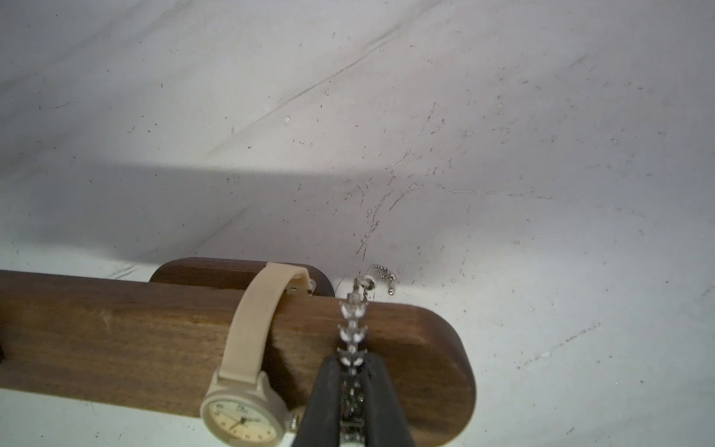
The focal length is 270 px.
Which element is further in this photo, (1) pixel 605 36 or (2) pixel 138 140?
(2) pixel 138 140

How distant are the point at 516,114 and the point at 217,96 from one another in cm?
20.6

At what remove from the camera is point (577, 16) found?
0.563 feet

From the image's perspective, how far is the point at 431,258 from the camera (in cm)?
18.1

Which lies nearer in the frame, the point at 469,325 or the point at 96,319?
the point at 96,319

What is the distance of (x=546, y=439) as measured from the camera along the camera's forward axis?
17.4 cm

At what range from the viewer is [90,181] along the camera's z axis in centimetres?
20.6

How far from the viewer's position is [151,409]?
11.4 centimetres

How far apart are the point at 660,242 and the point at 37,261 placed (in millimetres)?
438

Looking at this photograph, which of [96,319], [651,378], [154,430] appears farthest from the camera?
[154,430]

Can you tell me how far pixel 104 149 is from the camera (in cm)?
20.4

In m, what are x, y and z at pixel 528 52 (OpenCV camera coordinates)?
(0.109, -0.102, 0.174)

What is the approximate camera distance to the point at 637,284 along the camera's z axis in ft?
0.553

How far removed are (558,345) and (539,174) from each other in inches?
3.89

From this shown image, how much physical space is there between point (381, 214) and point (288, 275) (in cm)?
8.7

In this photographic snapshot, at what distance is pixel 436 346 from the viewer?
0.311ft

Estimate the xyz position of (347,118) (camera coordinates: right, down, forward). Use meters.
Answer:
(-0.007, -0.067, 0.186)

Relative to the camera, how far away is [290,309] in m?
0.104

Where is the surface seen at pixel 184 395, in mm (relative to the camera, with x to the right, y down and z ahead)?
(-70, 65, 110)

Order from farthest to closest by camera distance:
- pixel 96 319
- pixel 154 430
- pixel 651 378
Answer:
pixel 154 430 → pixel 651 378 → pixel 96 319

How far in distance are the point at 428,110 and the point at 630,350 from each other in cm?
18.2

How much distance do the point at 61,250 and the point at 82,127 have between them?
0.300ft

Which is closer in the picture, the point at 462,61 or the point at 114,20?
the point at 462,61
